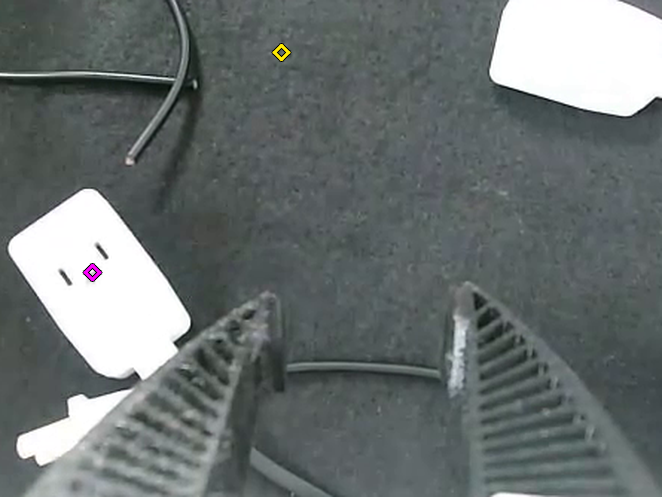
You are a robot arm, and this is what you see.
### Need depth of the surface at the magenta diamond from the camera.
~19 cm

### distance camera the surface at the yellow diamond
~22 cm

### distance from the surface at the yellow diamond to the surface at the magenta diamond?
~9 cm

